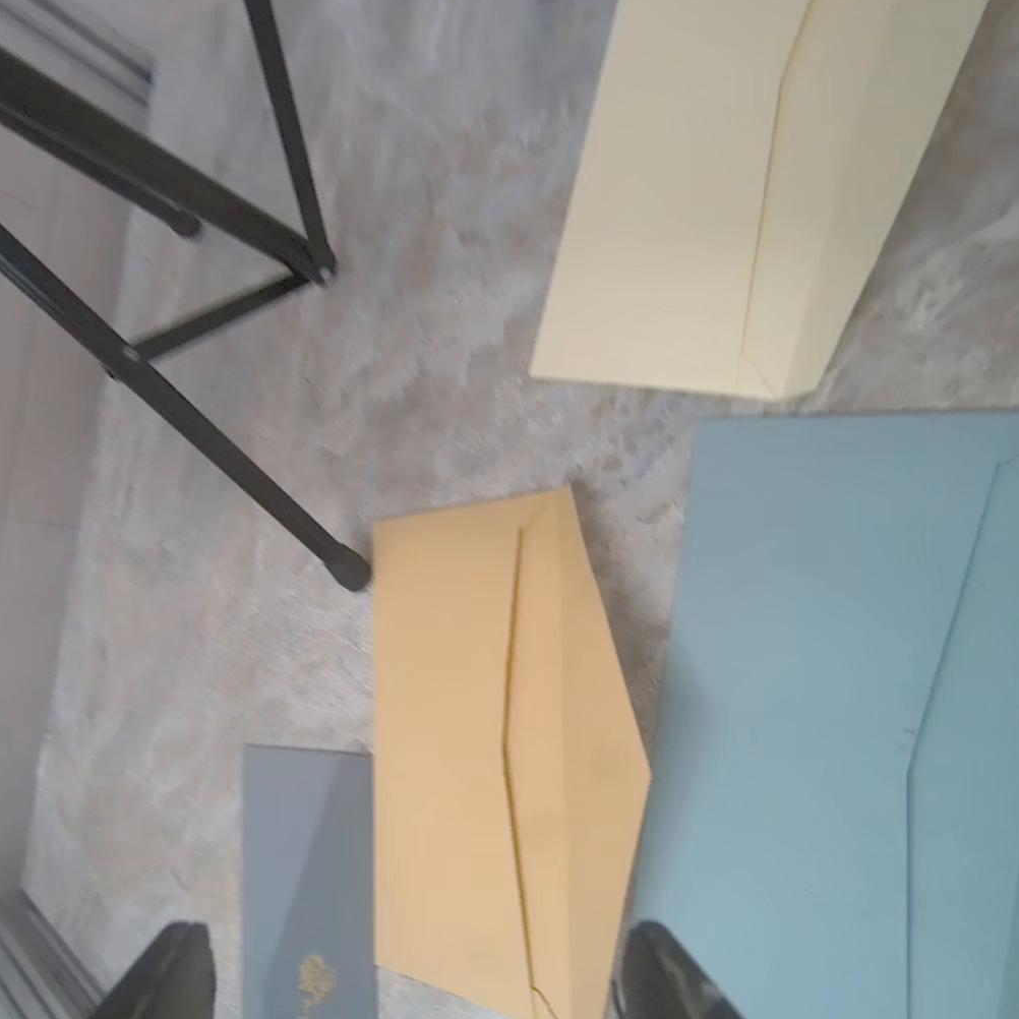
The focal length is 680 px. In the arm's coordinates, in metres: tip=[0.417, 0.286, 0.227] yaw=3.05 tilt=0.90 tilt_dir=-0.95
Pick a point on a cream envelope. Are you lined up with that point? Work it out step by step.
Cream envelope: at (794, 25)
Going straight down, the gripper lands at: (767, 789)
Error right in the picture ≈ 0.033 m
Error up in the picture ≈ 0.269 m
Picture right, in the arm's axes = (cos(yaw), sin(yaw)) = (cos(3.05), sin(3.05)) = (-0.996, 0.091)
Picture up, in the arm's axes = (-sin(yaw), cos(yaw)) = (-0.091, -0.996)
Move = error right · picture right + error up · picture up = 0.033 · (-0.996, 0.091) + 0.269 · (-0.091, -0.996) = (-0.057, -0.265) m
Goal = tip + move = (0.417, 0.286) + (-0.057, -0.265) = (0.360, 0.021) m
Length of the move = √((-0.057)² + (-0.265)²) = 0.271 m
Lined up (within 0.02 m)? 0.271 ≥ 0.02, so no
